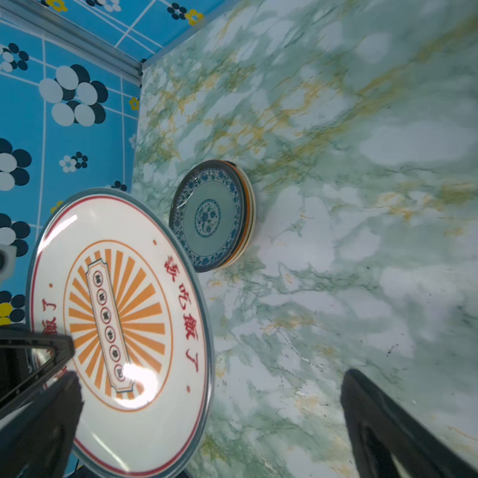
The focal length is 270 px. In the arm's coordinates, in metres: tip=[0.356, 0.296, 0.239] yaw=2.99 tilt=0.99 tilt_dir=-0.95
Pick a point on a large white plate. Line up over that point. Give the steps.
Large white plate: at (121, 323)
Spot straight below the gripper: (382, 326)
Gap right in the picture: about -0.099 m
Gap up in the picture: about 0.009 m
Picture right, in the arm's axes = (cos(yaw), sin(yaw)) = (cos(2.99), sin(2.99)) = (-0.989, 0.151)
Picture up, in the arm's axes = (-sin(yaw), cos(yaw)) = (-0.151, -0.989)
Move = gap right * picture right + gap up * picture up = -0.099 * (-0.989, 0.151) + 0.009 * (-0.151, -0.989) = (0.097, -0.024) m
New position = tip + move = (0.356, 0.296) + (0.097, -0.024) = (0.453, 0.272) m
Distance to move = sqrt(0.097^2 + (-0.024)^2) = 0.100 m
Lined up before moving (within 0.02 m)? 0.100 >= 0.02, so no
